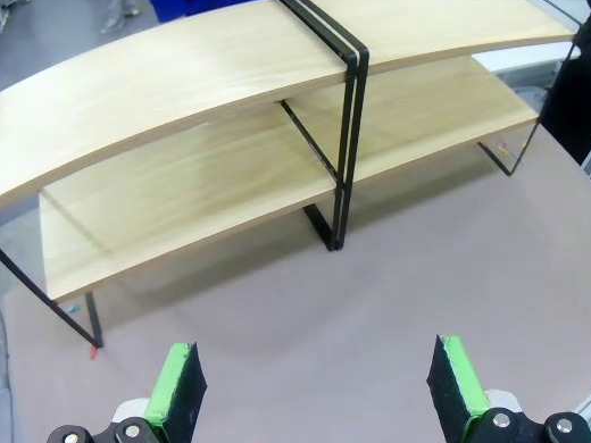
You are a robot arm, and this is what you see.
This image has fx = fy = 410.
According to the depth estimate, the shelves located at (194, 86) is 37.7 centimetres from the camera.
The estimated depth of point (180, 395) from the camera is 11.1 centimetres.
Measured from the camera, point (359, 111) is 43.3 centimetres away.
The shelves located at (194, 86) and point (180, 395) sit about 32.7 centimetres from each other.
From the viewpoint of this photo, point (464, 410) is 9.5 centimetres away.
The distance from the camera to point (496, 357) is 55.7 centimetres.
